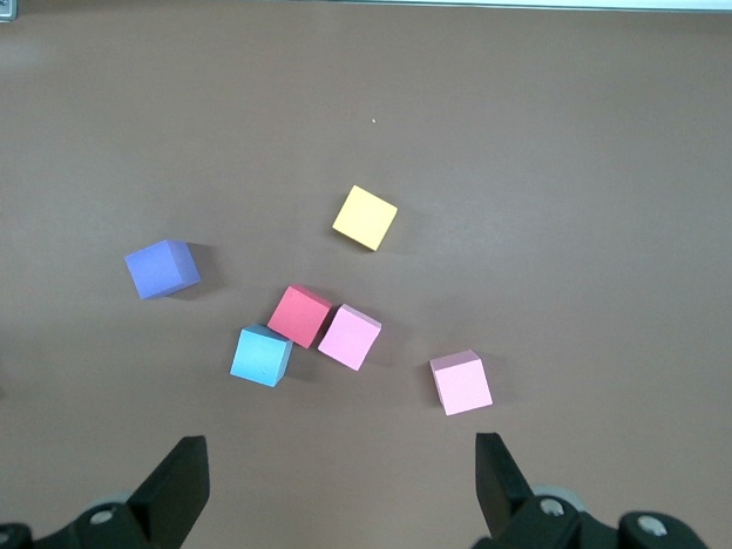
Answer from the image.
[request] If I'm looking through this camera, how far away is the spot at (367, 409) (m)? Format: JSON
[reply] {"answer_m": 0.64}
[request] Seen from the camera, which is farther off, the spot at (103, 521) or the spot at (394, 512)? Format: JSON
[reply] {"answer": "spot at (394, 512)"}
[request] How far is the spot at (108, 19) from where the picture was taken (m)? Format: JSON
[reply] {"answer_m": 0.64}
[request] At what distance from the camera does the spot at (653, 492) appear (m)? Format: JSON
[reply] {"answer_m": 0.62}
[request] What depth does the camera see the spot at (614, 337) at (m)? Format: JSON
[reply] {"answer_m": 0.62}
